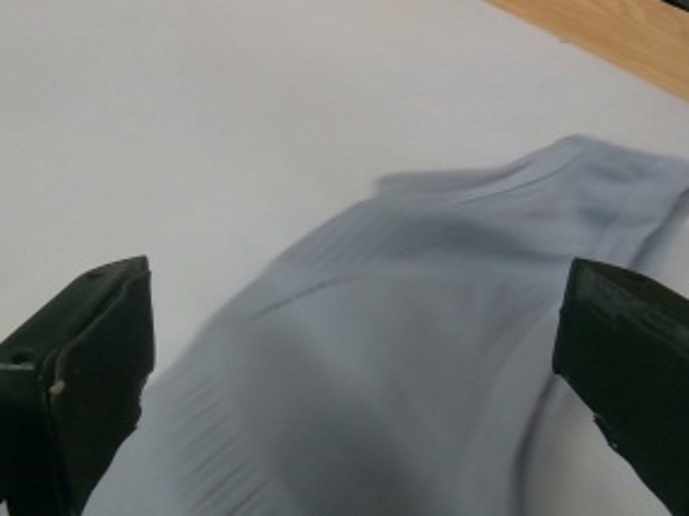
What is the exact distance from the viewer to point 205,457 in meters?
0.171

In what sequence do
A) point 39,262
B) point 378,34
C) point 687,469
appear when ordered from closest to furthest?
1. point 687,469
2. point 39,262
3. point 378,34

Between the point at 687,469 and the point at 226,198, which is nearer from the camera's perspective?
the point at 687,469

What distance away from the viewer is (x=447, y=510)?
6.67 inches

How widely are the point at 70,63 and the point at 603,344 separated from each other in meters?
0.348

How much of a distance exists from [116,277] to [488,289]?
159mm

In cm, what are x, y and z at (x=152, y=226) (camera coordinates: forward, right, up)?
(24.8, -9.4, 1.5)

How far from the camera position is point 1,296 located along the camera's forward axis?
0.230m

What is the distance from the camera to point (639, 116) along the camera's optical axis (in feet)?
0.891

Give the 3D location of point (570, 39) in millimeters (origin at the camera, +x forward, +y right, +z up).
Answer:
(337, 140, 137)

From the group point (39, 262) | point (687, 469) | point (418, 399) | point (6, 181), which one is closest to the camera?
point (687, 469)

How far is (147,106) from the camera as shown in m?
0.295

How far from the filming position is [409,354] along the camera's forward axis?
0.194m

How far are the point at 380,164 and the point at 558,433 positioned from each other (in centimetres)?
14.3

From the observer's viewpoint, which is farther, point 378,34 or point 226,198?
point 378,34

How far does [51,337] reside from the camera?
0.212 ft

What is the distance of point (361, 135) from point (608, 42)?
0.179 meters

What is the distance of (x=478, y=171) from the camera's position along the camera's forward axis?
0.257m

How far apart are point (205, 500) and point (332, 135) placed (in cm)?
18.4

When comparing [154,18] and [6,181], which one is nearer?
[6,181]

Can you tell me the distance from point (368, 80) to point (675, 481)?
0.261 m

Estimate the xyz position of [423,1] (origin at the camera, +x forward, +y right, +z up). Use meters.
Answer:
(0.334, 0.049, 0.163)

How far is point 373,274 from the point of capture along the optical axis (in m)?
0.211
